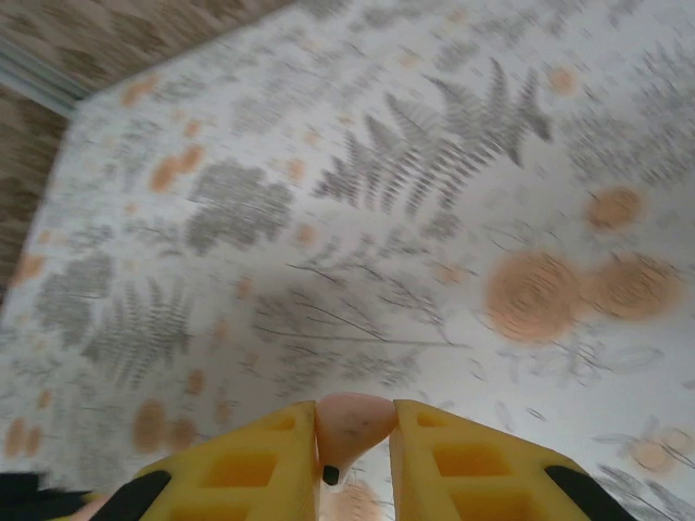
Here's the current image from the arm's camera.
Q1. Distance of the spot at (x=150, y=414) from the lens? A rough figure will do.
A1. about 327 millimetres

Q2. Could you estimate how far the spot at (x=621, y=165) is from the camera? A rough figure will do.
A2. about 202 millimetres

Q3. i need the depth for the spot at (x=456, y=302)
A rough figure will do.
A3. about 225 millimetres

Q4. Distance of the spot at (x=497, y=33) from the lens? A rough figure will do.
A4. about 263 millimetres

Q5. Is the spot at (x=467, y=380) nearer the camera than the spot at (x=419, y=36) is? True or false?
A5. true

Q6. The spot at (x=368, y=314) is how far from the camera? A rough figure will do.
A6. about 251 millimetres

